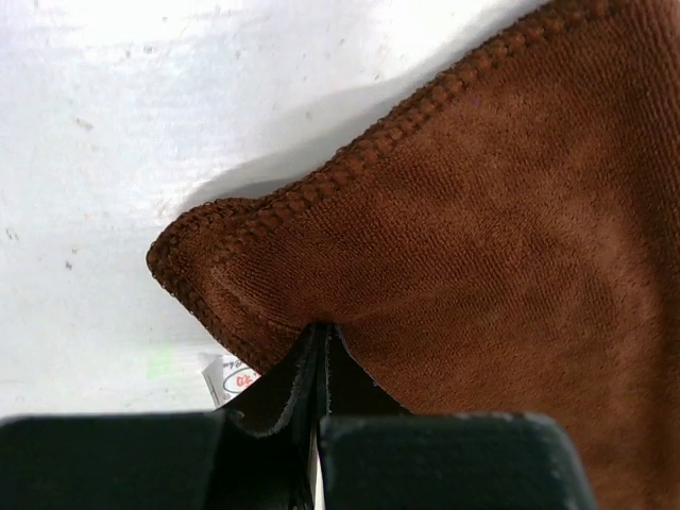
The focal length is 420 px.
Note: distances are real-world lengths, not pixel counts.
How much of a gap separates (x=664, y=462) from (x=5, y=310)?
0.916 feet

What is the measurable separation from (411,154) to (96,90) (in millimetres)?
90

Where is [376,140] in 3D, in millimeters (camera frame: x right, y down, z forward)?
(9, -34, 119)

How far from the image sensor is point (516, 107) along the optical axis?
4.74 inches

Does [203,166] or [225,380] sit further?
[225,380]

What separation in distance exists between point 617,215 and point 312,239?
10.1cm

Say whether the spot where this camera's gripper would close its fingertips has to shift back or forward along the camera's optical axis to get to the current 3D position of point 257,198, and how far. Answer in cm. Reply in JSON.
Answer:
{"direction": "back", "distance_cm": 1.9}

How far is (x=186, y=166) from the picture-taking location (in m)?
0.12

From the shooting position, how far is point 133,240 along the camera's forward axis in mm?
134

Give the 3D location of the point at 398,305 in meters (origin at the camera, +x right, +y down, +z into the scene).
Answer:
(0.018, 0.016, 0.145)

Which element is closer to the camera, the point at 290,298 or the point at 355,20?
the point at 355,20

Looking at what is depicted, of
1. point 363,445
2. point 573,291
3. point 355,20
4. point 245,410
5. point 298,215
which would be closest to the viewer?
point 363,445

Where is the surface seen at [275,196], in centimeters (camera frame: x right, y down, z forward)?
(-2.2, -1.9, 12.6)

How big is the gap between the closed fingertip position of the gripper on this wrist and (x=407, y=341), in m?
0.03

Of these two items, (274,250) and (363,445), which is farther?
(274,250)

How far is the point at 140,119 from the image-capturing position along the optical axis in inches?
4.57

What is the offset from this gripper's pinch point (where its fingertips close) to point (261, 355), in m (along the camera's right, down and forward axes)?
(-0.022, 0.010, 0.001)

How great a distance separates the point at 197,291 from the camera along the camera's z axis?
5.44 inches

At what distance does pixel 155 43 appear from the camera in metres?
0.11

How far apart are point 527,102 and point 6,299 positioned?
0.18m

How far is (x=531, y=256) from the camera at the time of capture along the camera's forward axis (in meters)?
0.14

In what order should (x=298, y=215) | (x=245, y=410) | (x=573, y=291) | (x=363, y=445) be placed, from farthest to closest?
(x=573, y=291) → (x=298, y=215) → (x=245, y=410) → (x=363, y=445)

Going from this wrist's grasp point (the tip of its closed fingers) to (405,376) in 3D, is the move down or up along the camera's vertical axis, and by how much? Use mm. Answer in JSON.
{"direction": "down", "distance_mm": 21}

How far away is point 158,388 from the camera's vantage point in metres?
0.17

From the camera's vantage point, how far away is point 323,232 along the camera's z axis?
0.13m

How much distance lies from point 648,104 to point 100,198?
0.538 ft

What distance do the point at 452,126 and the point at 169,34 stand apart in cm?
8.1
